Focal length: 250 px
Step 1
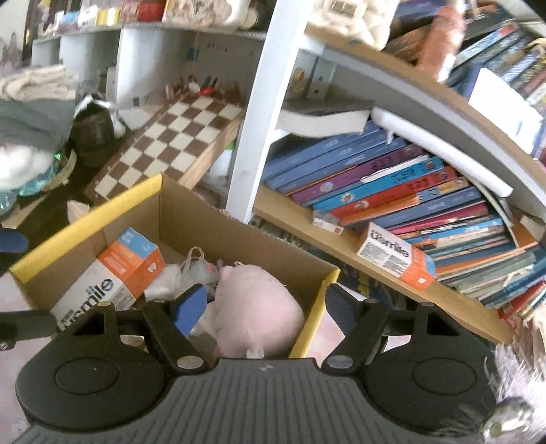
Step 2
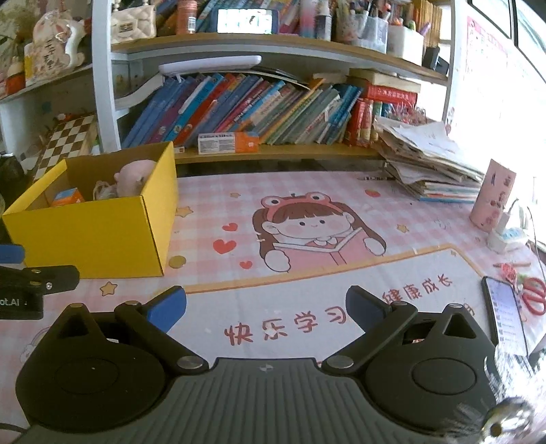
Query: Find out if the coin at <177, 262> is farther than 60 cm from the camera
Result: No.
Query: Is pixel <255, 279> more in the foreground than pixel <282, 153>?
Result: Yes.
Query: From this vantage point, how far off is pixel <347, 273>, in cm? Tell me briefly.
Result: Along the camera's viewing axis, pixel <347, 273> is 33.7 cm out.
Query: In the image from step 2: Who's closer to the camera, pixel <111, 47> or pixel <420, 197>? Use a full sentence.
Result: When pixel <111, 47> and pixel <420, 197> are compared by distance to the camera, the closer is pixel <111, 47>.
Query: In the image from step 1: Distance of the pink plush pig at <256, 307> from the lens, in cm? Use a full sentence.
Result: The pink plush pig at <256, 307> sits 21.1 cm from the camera.
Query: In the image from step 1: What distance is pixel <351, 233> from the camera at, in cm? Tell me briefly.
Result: Pixel <351, 233> lies at roughly 43.7 cm from the camera.
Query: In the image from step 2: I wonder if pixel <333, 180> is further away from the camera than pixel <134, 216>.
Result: Yes.
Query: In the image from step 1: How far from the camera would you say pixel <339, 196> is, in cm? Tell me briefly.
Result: Pixel <339, 196> lies at roughly 42.5 cm from the camera.
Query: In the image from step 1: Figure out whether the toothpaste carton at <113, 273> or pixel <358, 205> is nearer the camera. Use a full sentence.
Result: Of pixel <358, 205> and the toothpaste carton at <113, 273>, the camera is closer to the toothpaste carton at <113, 273>.
